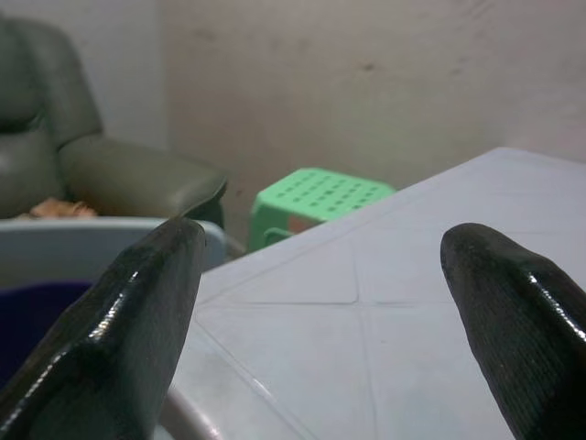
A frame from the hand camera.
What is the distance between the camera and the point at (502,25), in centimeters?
77.6 centimeters.
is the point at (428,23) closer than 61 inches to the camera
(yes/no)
Yes.
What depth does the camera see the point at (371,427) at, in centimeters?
17.2 centimeters.
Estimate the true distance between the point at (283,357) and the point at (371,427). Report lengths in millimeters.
57 millimeters.
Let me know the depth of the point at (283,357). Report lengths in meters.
0.204 meters.
